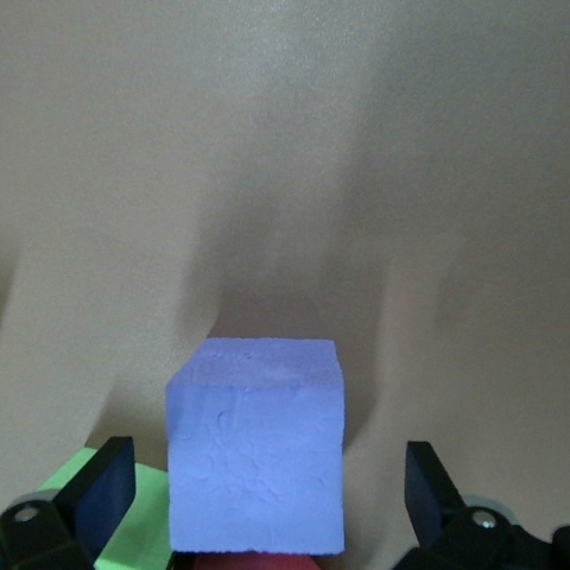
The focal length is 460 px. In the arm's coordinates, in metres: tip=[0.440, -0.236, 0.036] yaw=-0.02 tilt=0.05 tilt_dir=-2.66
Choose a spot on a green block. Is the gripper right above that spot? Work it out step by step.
Green block: pixel (138, 545)
Spot straight below the gripper: (270, 464)
Offset right in the image ≈ -0.049 m
Offset up in the image ≈ -0.030 m
Image right, in the arm's axes = (cos(yaw), sin(yaw)) = (cos(-0.02), sin(-0.02)) = (1.000, -0.020)
Image up, in the arm's axes = (-sin(yaw), cos(yaw)) = (0.020, 1.000)
Move = offset right * image right + offset up * image up = -0.049 * (1.000, -0.020) + (-0.030) * (0.020, 1.000) = (-0.050, -0.029) m
Goal = tip + move = (0.440, -0.236) + (-0.050, -0.029) = (0.390, -0.265) m
Length of the move = sqrt((-0.050)^2 + (-0.029)^2) = 0.058 m
Lined up (within 0.02 m)? 0.058 >= 0.02, so no
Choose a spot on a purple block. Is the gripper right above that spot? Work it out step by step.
Purple block: pixel (254, 404)
Spot straight below the gripper: (270, 464)
Offset right in the image ≈ -0.004 m
Offset up in the image ≈ 0.028 m
Image right, in the arm's axes = (cos(yaw), sin(yaw)) = (cos(-0.02), sin(-0.02)) = (1.000, -0.020)
Image up, in the arm's axes = (-sin(yaw), cos(yaw)) = (0.020, 1.000)
Move = offset right * image right + offset up * image up = -0.004 * (1.000, -0.020) + 0.028 * (0.020, 1.000) = (-0.003, 0.028) m
Goal = tip + move = (0.440, -0.236) + (-0.003, 0.028) = (0.437, -0.208) m
Length of the move = sqrt((-0.003)^2 + 0.028^2) = 0.028 m
Lined up (within 0.02 m)? 0.028 >= 0.02, so no
